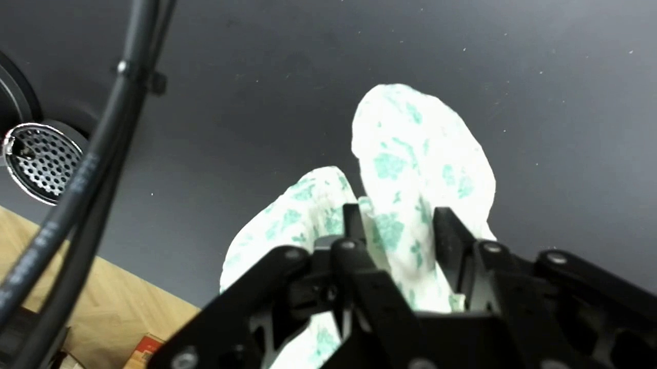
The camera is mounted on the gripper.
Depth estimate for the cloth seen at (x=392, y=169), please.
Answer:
16.5 cm.
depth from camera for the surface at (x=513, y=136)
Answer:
35.4 cm.
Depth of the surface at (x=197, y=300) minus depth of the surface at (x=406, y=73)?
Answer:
16.2 cm.
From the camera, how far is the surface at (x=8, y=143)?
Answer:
37.9 cm.
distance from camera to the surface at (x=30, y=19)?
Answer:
34.2 cm.
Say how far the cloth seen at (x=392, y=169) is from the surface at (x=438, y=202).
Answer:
2.7 cm.
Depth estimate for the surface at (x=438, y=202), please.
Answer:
17.1 cm.
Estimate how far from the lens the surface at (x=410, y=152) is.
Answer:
17.0 cm.
